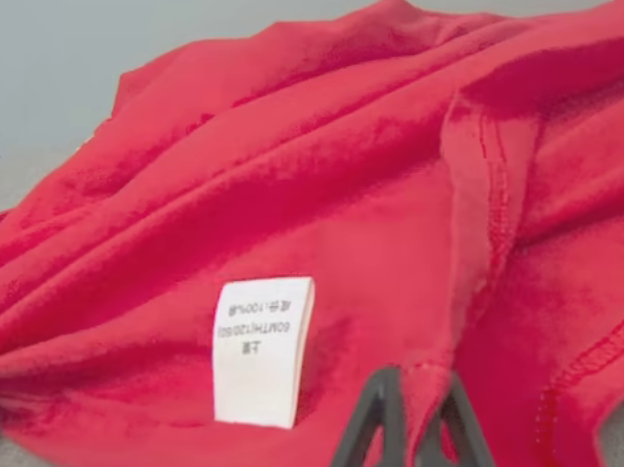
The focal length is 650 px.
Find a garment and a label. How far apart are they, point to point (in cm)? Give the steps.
Garment: pixel (528, 180), depth ≈ 18.5 cm
Label: pixel (264, 309), depth ≈ 16.2 cm
Difference across the image ≈ 8.0 cm
Depth difference = 18.5 - 16.2 = 2.3 cm
Total distance = sqrt(difference across the image^2 + depth difference^2) = sqrt(8.0^2 + 2.3^2) = 8.3 cm
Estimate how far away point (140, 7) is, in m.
0.670
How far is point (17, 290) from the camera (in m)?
0.218
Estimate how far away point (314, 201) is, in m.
0.219
